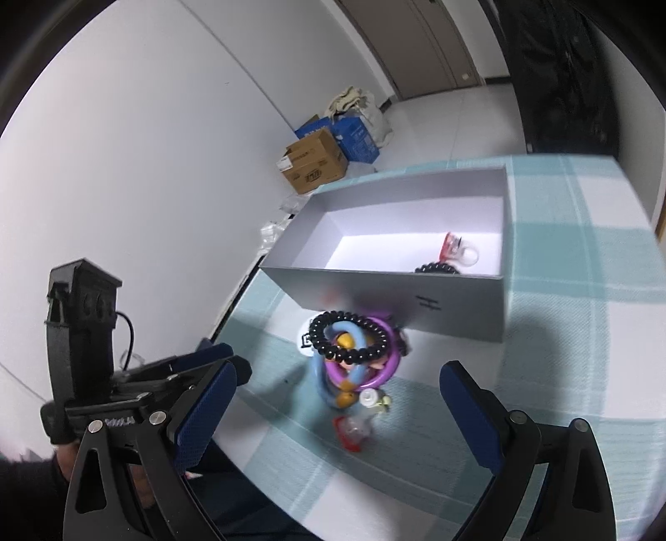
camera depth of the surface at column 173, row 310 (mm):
871
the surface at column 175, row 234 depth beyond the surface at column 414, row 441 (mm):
730
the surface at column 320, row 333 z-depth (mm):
155
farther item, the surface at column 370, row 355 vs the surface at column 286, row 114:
surface at column 286, row 114
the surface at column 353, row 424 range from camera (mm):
138
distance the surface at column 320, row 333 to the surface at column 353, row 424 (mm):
60
